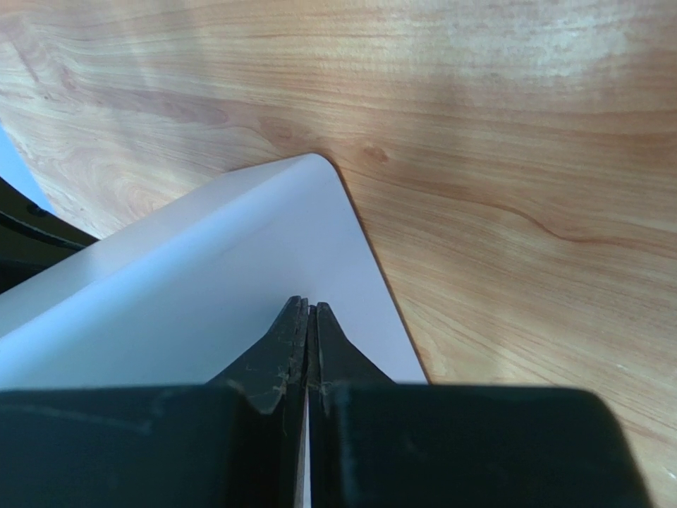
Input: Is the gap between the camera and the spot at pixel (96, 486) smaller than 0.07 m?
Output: yes
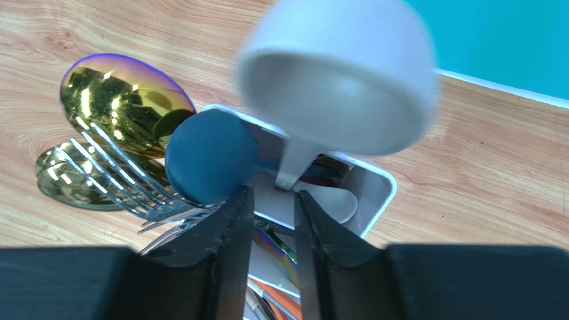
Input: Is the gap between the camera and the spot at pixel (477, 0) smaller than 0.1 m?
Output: no
